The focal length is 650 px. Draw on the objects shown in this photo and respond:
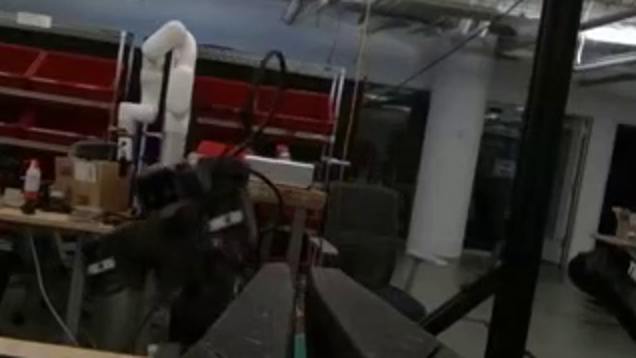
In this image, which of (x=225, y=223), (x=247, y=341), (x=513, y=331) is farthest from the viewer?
(x=513, y=331)

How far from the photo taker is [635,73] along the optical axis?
521.6 centimetres

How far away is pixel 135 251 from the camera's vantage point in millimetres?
570

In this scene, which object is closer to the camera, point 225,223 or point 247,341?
point 247,341

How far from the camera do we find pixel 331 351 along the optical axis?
0.285 ft

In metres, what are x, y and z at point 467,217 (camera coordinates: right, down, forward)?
(1.109, 0.288, 5.031)

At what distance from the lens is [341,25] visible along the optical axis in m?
5.089

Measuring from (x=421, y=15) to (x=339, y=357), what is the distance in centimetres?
529.5

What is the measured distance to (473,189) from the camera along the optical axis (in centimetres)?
505.2

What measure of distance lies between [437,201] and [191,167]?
4.483 meters

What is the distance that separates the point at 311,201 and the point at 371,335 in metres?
2.642

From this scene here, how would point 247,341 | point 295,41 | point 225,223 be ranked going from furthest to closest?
1. point 295,41
2. point 225,223
3. point 247,341

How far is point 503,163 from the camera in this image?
5.104 metres

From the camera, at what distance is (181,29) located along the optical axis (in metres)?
2.602

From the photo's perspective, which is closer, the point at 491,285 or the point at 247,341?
the point at 247,341

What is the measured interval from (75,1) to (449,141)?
3.057 meters

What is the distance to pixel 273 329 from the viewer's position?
0.258 feet

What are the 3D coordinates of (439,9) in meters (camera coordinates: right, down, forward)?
(0.913, -1.303, 5.100)

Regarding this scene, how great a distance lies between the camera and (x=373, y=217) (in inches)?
138.39

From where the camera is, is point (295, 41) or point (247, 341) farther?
point (295, 41)

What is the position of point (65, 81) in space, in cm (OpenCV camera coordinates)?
(-142.9, -55.4, 353.0)

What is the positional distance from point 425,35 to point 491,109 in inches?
30.03

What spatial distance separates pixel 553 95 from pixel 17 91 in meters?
3.360
